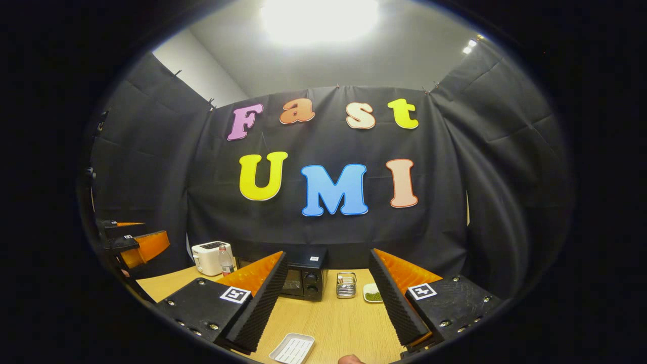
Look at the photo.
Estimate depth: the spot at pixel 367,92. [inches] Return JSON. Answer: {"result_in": 40.2}
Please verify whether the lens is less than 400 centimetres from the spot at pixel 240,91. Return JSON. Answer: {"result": true}
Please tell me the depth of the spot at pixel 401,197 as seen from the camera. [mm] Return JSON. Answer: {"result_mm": 807}
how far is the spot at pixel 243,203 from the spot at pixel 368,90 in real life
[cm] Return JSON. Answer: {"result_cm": 127.3}
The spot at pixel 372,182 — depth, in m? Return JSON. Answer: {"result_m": 0.841}
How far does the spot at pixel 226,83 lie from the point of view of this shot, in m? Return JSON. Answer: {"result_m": 1.547}
